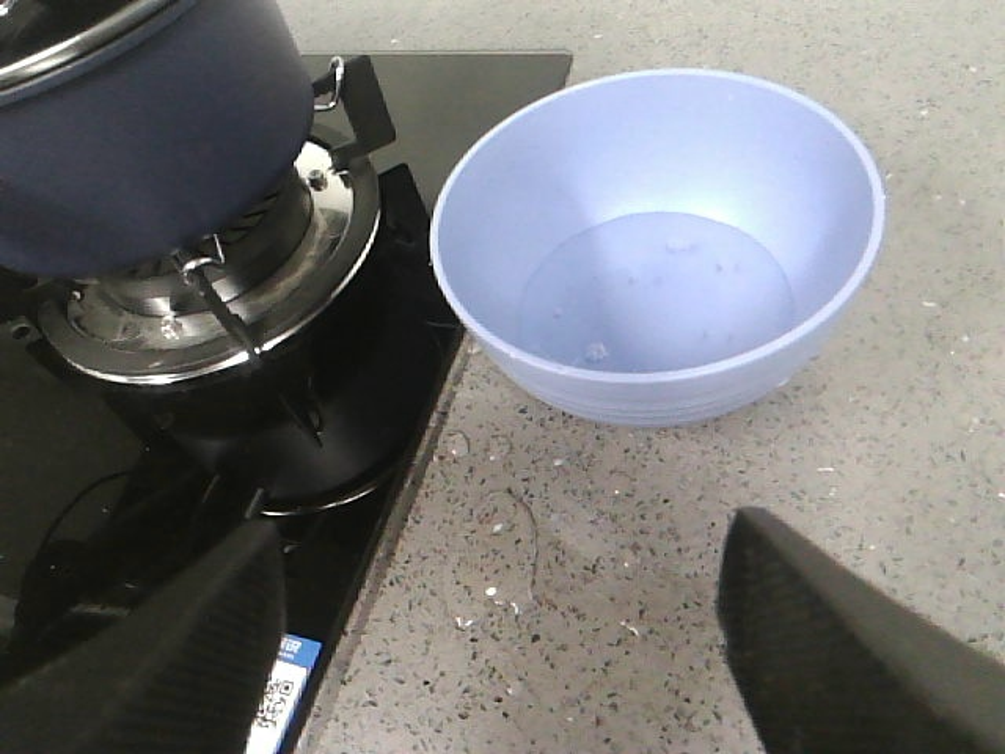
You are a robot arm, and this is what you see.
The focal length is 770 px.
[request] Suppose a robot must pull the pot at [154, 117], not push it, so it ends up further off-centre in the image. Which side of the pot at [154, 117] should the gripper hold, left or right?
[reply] Left.
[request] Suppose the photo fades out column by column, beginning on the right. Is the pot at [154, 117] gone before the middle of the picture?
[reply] No.
